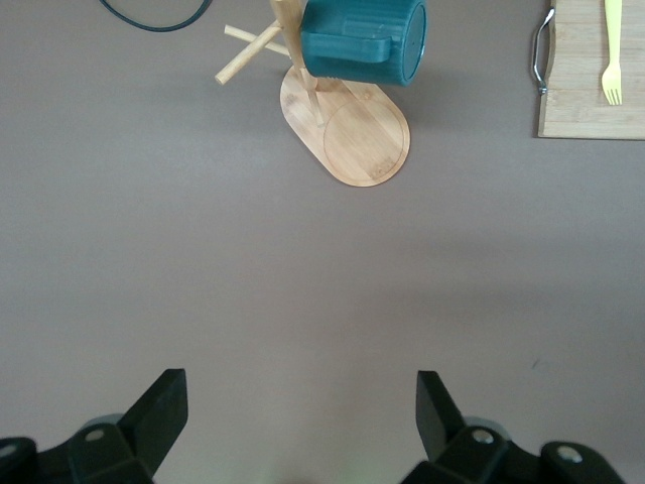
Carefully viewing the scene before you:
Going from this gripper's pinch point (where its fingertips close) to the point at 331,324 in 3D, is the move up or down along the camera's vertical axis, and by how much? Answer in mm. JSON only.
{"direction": "down", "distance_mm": 64}

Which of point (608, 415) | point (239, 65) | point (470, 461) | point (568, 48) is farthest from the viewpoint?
point (608, 415)

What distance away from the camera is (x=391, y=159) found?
0.586 m

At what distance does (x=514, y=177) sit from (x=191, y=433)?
2.223 ft

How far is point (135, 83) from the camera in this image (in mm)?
593

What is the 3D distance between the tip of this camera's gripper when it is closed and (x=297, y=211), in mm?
464

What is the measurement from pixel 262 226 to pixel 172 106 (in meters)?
0.229

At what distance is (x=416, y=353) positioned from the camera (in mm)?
638

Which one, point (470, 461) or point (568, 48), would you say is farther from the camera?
point (568, 48)

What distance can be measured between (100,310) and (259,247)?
0.952 feet

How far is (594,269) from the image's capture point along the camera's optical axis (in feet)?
1.997

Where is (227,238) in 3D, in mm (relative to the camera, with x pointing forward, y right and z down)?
(622, -157, -13)

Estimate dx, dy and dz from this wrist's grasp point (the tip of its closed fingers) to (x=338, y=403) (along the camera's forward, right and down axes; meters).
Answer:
(0.491, 0.031, 0.202)

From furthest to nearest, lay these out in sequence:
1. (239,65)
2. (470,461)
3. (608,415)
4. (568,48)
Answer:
(608,415)
(568,48)
(239,65)
(470,461)

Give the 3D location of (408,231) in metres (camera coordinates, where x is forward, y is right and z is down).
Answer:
(0.610, 0.129, -0.023)

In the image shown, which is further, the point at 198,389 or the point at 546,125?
the point at 198,389

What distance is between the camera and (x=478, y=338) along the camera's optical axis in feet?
2.069

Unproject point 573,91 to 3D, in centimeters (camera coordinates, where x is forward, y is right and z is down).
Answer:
(55.8, 35.8, -22.4)

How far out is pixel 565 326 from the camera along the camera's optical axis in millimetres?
623

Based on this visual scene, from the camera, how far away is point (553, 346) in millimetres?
628

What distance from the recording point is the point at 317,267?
624 millimetres

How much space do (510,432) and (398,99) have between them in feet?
1.881

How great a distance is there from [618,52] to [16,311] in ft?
3.308

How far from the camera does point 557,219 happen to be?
600 millimetres

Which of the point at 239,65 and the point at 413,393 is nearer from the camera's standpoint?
the point at 239,65

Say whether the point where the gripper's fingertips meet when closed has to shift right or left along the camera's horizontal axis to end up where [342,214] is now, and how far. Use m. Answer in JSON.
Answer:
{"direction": "right", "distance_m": 0.036}

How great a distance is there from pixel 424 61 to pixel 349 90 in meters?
0.120
